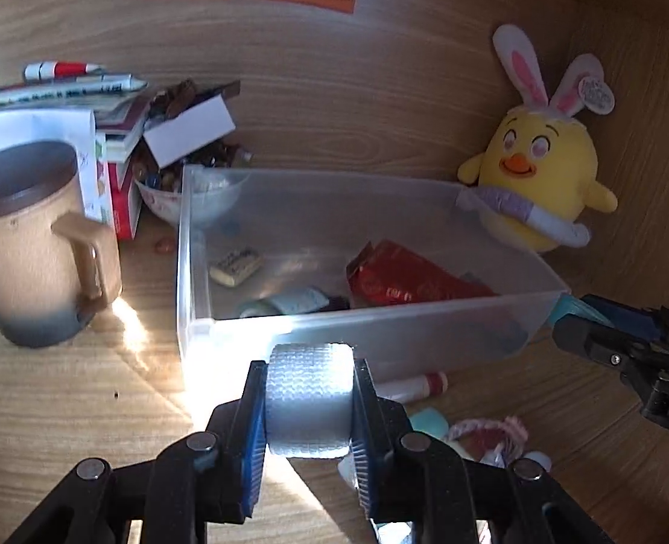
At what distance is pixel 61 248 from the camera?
16.5 centimetres

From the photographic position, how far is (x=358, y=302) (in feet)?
0.949

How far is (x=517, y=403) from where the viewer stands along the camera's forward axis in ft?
0.782

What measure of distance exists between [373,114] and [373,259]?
196 mm

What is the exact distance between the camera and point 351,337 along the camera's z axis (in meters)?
0.178

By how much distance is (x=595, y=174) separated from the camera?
33.8 cm

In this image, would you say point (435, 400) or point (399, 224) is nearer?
point (435, 400)

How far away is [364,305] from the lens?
28.7 cm

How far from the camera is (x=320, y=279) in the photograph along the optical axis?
0.305m

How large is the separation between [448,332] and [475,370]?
0.074 m

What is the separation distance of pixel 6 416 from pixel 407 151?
470mm

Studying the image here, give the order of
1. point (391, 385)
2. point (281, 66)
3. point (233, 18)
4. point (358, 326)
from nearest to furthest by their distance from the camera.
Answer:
point (358, 326)
point (391, 385)
point (233, 18)
point (281, 66)

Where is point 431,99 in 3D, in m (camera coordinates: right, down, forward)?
(0.118, -0.205, 0.399)

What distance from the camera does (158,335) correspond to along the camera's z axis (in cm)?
22.5

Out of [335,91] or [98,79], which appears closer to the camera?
[98,79]

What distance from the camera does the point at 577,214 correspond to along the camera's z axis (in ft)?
1.155

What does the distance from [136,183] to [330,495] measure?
0.900 ft

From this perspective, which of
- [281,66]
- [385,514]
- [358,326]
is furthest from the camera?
[281,66]

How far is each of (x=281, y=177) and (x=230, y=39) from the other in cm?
16.0

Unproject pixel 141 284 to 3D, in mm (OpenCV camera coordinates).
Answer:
(-147, 9, 257)

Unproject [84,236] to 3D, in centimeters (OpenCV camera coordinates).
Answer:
(-12.5, -1.8, 15.5)

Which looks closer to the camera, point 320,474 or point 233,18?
point 320,474

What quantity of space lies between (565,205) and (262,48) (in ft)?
1.155
